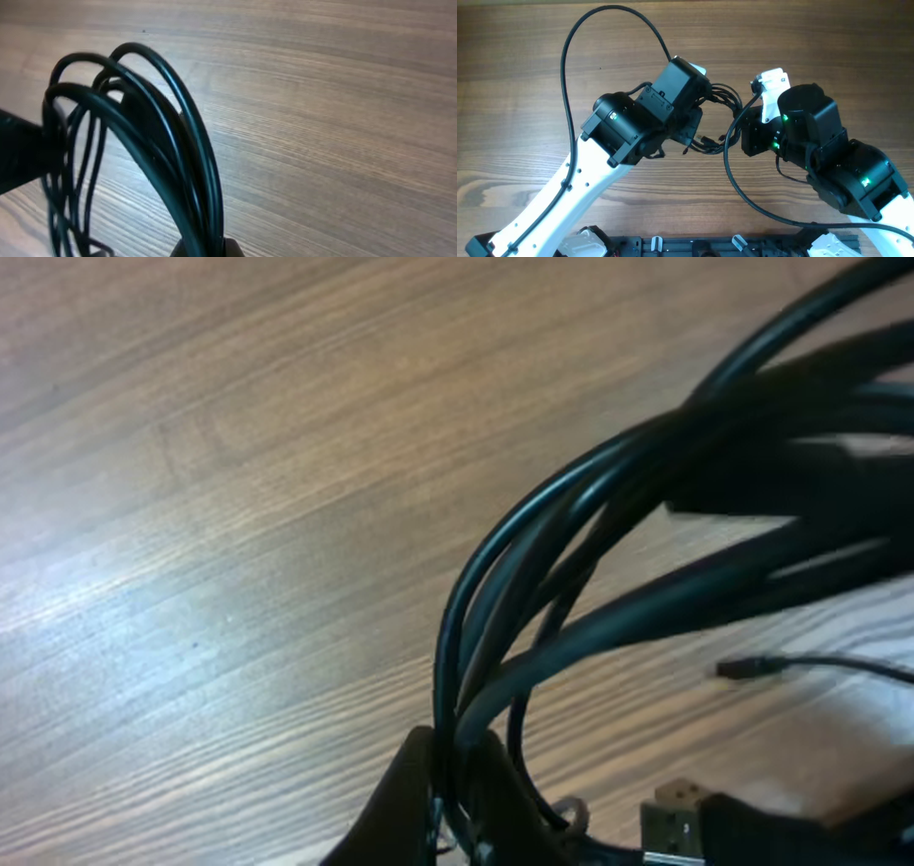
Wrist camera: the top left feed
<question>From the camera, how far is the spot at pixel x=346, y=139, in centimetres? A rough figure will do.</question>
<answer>roughly 42 centimetres</answer>
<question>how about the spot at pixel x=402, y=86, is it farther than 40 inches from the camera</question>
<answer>no</answer>
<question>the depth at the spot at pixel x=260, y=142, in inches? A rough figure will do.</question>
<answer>roughly 18 inches</answer>
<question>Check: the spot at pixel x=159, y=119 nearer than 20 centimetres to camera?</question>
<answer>yes</answer>
